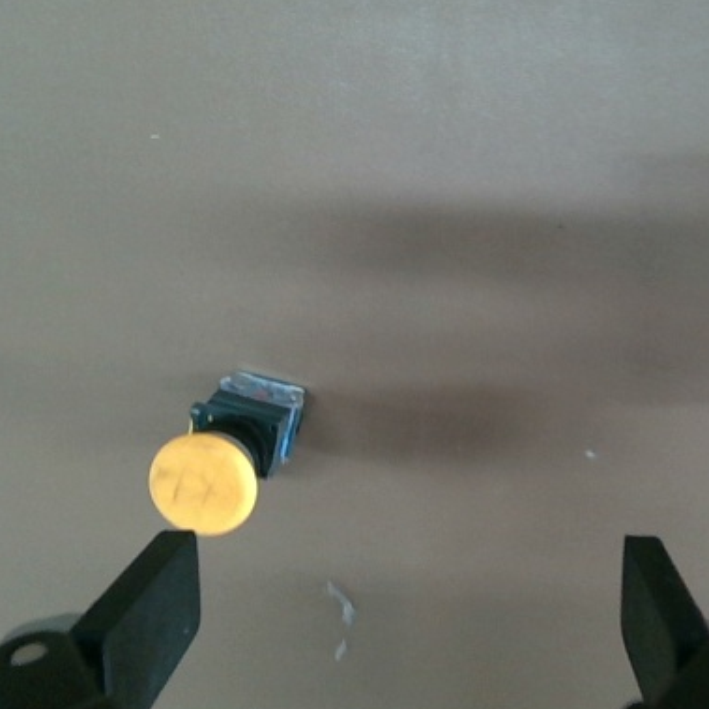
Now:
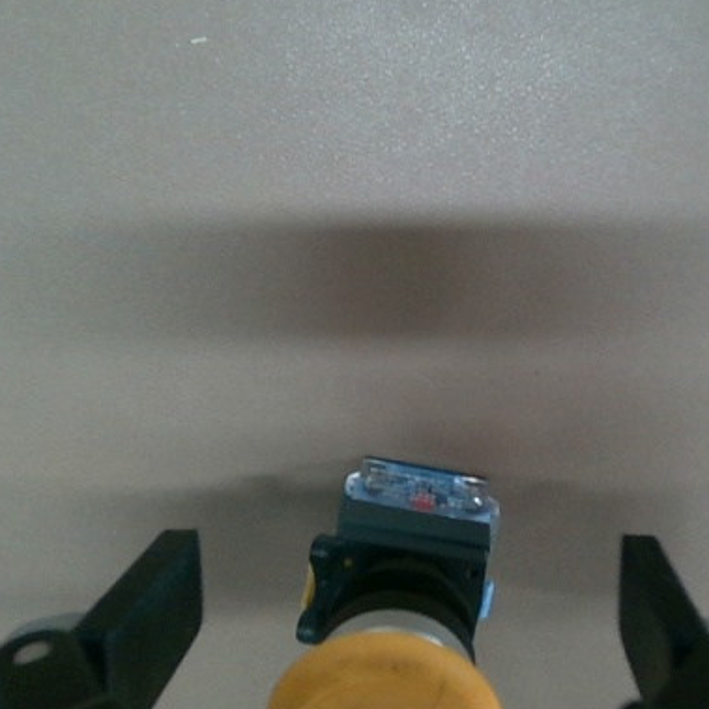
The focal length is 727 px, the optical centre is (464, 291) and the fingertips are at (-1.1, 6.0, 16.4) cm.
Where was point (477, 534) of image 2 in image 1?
[283, 413]
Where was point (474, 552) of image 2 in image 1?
[276, 420]
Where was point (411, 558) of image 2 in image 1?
[242, 418]
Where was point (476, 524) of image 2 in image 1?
[284, 408]
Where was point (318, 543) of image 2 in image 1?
[195, 406]
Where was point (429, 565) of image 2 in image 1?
[249, 421]
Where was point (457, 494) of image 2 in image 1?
[281, 393]
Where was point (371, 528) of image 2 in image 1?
[226, 404]
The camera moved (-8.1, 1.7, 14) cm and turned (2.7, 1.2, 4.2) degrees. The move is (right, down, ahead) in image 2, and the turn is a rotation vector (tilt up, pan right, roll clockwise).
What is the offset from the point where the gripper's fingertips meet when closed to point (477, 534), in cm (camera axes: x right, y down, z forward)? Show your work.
Match in image 1: (283, 413)
Lens distortion: small
Without the rotation = (283, 413) rotated by (-2.7, -1.2, -4.2) degrees = (276, 463)
Shift in x = 276 − 477 = -201 px
Pixels from centre = 276 − 464 = -188 px
Depth = (focal length × move right − pixels from centre × move ahead) ÷ shift = (727 × (-8.1) − (-188) × 14) ÷ (-201) = (-5888.7 − (-2632)) ÷ (-201) = -3256.7 ÷ (-201) = 16.2 cm
Right of the camera = (x − centre x) × depth ÷ focal length = (477 − 464) × 16.2 ÷ 727 = 0.3 cm
Down from the camera = (y − centre y) × depth ÷ focal length = (534 − 291) × 16.2 ÷ 727 = 5.4 cm
Offset = (right, down, depth) − fingertips = (0.3, 5.4, 16.2) − (-1.1, 6.0, 16.4) = (1.4, -0.6, -0.2) cm
Is that point where the fingertips would close? yes
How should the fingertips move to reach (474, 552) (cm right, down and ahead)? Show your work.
Match in image 1: (276, 420)
Lens distortion: small
Without the rotation = (276, 420) rotated by (-2.7, -1.2, -4.2) degrees = (269, 471)
Shift in x = 269 − 474 = -205 px
Pixels from centre = 269 − 464 = -195 px
Depth = (focal length × move right − pixels from centre × move ahead) ÷ shift = (727 × (-8.1) − (-195) × 14) ÷ (-205) = (-5888.7 − (-2730)) ÷ (-205) = -3158.7 ÷ (-205) = 15.4 cm
Right of the camera = (x − centre x) × depth ÷ focal length = (474 − 464) × 15.4 ÷ 727 = 0.2 cm
Down from the camera = (y − centre y) × depth ÷ focal length = (552 − 291) × 15.4 ÷ 727 = 5.5 cm
Offset = (right, down, depth) − fingertips = (0.2, 5.5, 15.4) − (-1.1, 6.0, 16.4) = (1.3, -0.5, -1.0) cm
Is that point where the fingertips would close? yes
